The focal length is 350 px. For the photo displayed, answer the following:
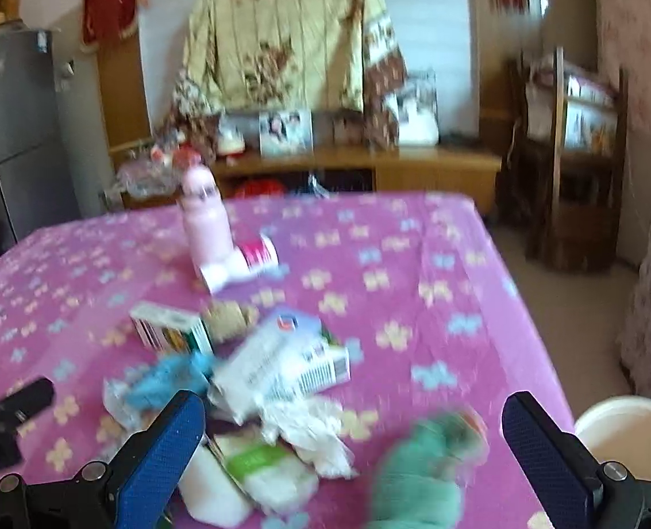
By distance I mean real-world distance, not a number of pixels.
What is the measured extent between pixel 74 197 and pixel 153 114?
68.0 cm

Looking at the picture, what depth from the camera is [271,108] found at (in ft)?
5.136

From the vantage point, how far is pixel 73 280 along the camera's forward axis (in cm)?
58.9

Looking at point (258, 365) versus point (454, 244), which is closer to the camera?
point (258, 365)

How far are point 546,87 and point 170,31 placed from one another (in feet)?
5.974

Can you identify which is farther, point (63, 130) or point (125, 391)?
point (63, 130)

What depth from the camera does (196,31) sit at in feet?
4.362

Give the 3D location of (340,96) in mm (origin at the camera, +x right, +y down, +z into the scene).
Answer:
(54, -710, 1381)

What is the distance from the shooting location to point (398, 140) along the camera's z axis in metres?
1.575

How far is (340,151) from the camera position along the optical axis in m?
1.535

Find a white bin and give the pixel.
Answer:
(644, 453)

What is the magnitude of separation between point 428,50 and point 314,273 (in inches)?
57.93

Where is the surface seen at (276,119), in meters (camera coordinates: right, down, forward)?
(-0.236, -0.685, 1.574)

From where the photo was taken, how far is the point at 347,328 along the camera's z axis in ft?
1.294

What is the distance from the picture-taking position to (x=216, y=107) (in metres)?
1.537

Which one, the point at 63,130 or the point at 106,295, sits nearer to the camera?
the point at 106,295

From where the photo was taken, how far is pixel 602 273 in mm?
1203

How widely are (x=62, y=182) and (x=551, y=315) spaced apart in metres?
2.455
